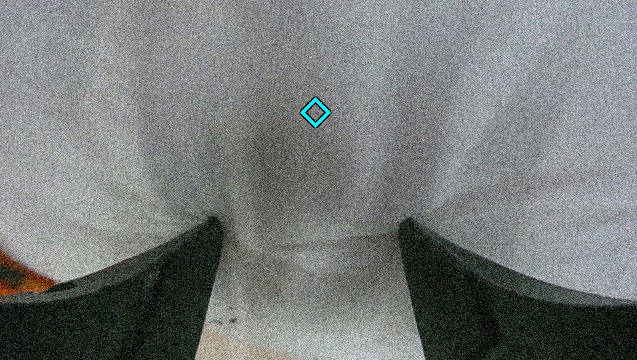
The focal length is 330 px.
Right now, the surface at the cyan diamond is 55 mm from the gripper tips.
